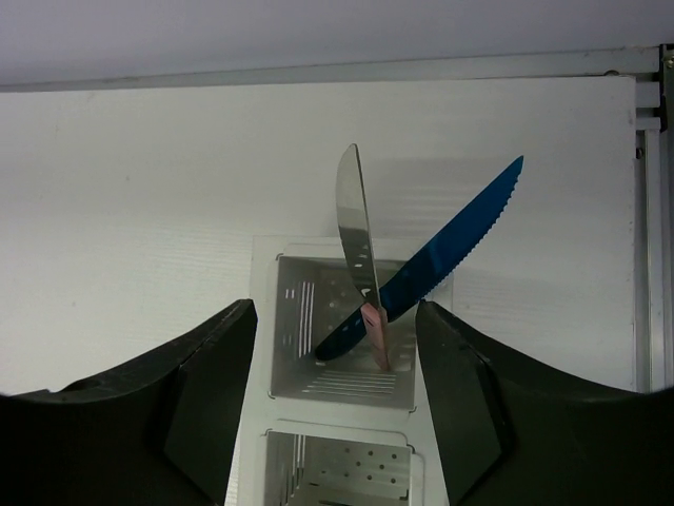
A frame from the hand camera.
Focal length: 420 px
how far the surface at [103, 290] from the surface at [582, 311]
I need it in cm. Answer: Around 42cm, point to point.
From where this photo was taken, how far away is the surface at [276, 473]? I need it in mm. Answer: Somewhere near 228mm.
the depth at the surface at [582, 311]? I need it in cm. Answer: It's about 31cm away.
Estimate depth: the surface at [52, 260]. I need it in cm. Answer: About 41cm.
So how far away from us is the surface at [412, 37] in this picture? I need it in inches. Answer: It's 13in away.
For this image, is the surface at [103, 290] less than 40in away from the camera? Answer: yep
